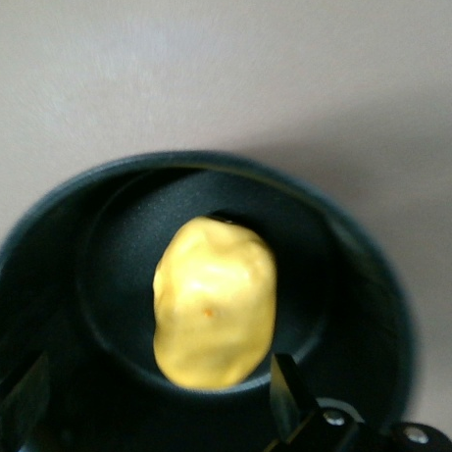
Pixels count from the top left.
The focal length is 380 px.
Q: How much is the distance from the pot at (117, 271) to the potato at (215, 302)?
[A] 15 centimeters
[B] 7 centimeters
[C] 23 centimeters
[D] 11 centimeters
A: B
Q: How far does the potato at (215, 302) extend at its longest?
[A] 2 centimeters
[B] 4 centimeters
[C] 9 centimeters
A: C
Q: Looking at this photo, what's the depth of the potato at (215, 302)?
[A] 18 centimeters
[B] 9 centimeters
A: A
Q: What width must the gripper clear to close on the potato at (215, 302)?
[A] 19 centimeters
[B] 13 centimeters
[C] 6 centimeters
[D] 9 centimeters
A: C
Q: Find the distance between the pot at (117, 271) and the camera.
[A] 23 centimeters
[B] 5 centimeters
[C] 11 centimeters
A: A
